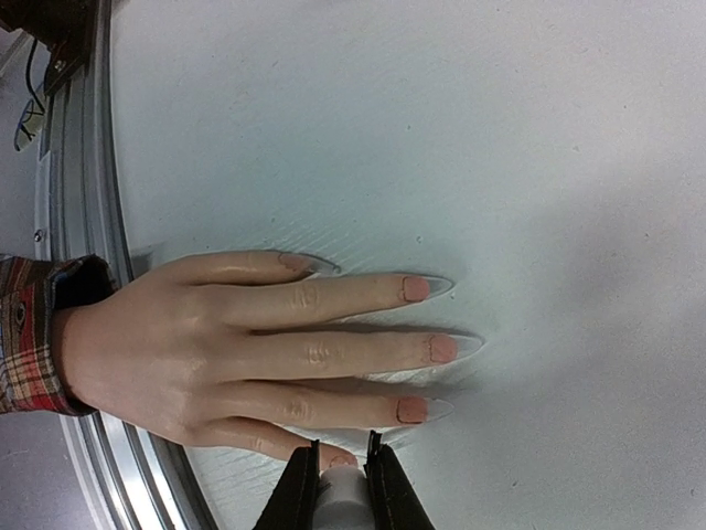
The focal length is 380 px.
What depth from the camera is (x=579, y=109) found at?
0.15 meters

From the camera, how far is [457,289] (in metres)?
0.15

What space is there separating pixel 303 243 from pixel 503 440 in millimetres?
124

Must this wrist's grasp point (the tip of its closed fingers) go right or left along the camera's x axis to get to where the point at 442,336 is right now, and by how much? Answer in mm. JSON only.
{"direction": "right", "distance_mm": 34}

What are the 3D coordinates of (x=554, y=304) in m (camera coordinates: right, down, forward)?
(0.084, 0.015, 0.137)

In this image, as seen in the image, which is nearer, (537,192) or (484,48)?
(537,192)

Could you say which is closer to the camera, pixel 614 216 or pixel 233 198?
pixel 614 216

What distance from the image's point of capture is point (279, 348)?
0.14 meters

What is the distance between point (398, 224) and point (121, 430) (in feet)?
0.62

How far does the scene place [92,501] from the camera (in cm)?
17.7

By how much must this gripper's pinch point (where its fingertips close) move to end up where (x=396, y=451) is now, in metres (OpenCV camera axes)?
(0.019, 0.026, 0.052)

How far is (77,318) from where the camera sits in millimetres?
155

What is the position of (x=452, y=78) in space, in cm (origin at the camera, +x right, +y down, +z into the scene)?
(5.4, -9.4, 16.9)

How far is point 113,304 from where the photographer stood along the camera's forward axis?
0.16 meters

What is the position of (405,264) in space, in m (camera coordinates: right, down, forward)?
(0.026, -0.001, 0.160)

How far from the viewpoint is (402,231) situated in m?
0.16

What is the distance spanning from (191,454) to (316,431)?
0.08 m

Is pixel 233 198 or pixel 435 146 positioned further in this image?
pixel 233 198

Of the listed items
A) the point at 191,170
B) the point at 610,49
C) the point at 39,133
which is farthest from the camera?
the point at 39,133

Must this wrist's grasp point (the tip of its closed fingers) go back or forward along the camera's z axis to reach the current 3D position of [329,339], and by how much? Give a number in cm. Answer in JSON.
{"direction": "forward", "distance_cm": 4.2}

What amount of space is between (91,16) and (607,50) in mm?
487

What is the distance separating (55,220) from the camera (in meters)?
0.23

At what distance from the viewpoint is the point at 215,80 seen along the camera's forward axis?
22.1 cm

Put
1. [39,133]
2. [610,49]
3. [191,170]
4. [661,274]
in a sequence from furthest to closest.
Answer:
[39,133] > [191,170] > [610,49] > [661,274]

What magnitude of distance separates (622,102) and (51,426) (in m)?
0.40

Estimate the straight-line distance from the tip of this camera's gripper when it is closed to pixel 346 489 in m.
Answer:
0.02

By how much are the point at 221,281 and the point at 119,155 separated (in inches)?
6.47
